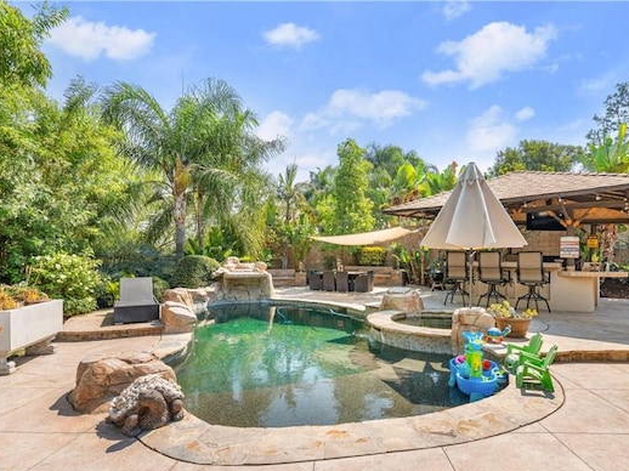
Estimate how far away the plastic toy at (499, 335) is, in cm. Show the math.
Endpoints: (485, 335), (510, 332)
True size ≈ 37.7 cm
Size in pixels = √((510 - 485)² + (335 - 332)²) = 25 px
Focal length ≈ 370 px
Depth = focal length × true size / size in pixels = 370 × 37.7 / 25 = 558.0 cm
